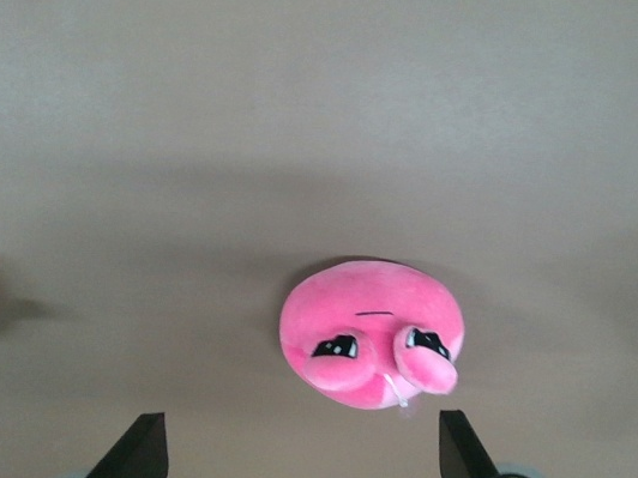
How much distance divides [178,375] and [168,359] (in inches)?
0.95

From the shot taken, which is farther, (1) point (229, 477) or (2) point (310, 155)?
(1) point (229, 477)

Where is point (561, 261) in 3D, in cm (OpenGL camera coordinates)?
(27.6, -2.6, -51.6)

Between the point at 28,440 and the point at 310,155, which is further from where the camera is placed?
the point at 28,440

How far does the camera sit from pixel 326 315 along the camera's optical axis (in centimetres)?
44.2

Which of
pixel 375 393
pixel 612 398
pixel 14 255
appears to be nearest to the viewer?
pixel 375 393

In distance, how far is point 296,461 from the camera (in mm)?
607

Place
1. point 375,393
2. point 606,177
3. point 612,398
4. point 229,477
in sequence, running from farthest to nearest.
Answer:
1. point 229,477
2. point 612,398
3. point 606,177
4. point 375,393

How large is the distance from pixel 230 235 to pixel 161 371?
207 mm

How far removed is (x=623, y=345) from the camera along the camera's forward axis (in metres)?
0.529

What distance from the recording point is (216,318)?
57.3cm

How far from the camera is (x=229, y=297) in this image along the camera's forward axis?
565 mm

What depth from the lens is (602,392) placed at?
1.787 feet

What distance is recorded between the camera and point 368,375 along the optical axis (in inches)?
15.05

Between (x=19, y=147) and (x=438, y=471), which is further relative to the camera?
(x=438, y=471)

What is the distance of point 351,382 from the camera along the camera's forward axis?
1.239 feet

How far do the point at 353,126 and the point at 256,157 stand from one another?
0.373ft

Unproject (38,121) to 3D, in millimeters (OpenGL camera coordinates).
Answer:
(-320, 134, -541)

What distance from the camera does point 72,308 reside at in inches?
23.19

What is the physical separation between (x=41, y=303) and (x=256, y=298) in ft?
0.908

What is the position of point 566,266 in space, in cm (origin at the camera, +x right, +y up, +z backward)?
(28.2, -3.1, -51.7)

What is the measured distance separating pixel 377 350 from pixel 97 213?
373 mm

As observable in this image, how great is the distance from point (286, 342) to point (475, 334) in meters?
0.229
